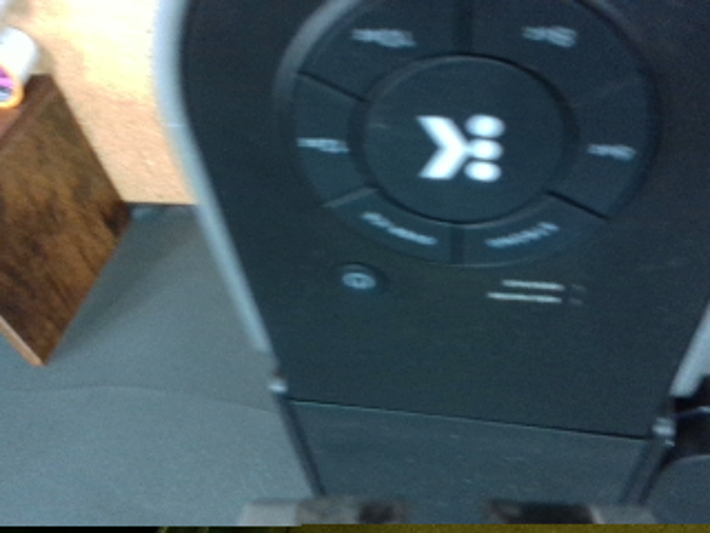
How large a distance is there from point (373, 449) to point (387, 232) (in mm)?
114

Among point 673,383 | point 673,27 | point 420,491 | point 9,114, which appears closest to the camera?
point 673,27

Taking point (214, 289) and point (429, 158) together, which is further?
point (214, 289)

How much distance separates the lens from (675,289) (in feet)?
0.480

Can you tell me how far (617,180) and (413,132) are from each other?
0.126ft

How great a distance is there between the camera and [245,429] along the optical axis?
0.467 meters

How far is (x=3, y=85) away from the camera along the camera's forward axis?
50.3cm

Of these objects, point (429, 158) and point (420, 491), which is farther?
point (420, 491)

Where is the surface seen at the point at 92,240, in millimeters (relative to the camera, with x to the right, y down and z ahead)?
(-241, -22, 602)

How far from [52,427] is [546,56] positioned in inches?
19.27

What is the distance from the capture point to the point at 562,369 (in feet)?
0.582

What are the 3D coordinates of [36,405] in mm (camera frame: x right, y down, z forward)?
(-249, 105, 518)

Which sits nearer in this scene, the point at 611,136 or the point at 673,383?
the point at 611,136

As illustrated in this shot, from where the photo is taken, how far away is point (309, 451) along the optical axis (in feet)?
0.809

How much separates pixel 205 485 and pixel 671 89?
404 millimetres

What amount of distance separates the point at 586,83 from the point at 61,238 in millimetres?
536

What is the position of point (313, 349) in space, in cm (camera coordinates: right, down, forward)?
(-1.5, 2.4, 19.3)

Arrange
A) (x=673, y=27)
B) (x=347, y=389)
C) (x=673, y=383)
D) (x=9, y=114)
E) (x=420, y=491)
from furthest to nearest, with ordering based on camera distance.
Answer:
(x=9, y=114) → (x=420, y=491) → (x=347, y=389) → (x=673, y=383) → (x=673, y=27)

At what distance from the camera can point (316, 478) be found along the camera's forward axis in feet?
0.865

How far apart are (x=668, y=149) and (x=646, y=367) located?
70 millimetres

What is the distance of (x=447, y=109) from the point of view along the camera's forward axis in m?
0.121

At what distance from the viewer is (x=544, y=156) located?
0.124m

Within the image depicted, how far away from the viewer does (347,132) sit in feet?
0.422
